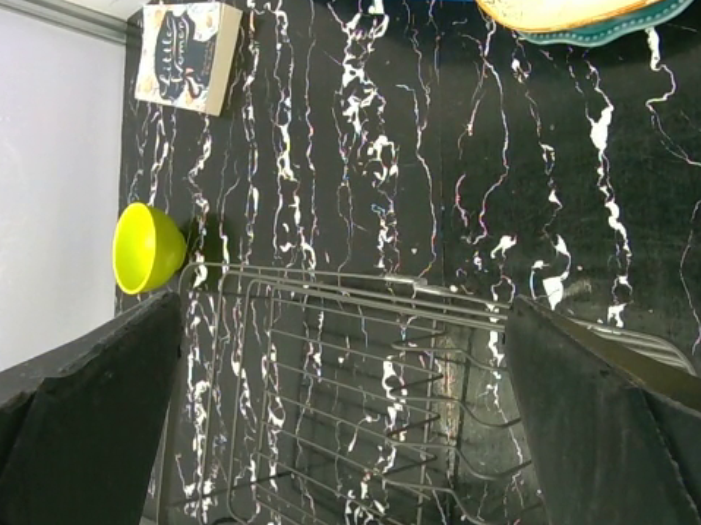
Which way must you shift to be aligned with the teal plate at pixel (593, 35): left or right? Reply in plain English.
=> Right for the teal plate.
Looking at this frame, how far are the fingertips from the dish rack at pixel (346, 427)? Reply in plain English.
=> roughly 15.3 in
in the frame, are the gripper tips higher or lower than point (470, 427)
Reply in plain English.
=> In the frame, the gripper tips appear higher than point (470, 427).
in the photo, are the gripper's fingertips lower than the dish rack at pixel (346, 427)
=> No.
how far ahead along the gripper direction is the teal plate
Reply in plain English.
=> Something like 9.6 in.
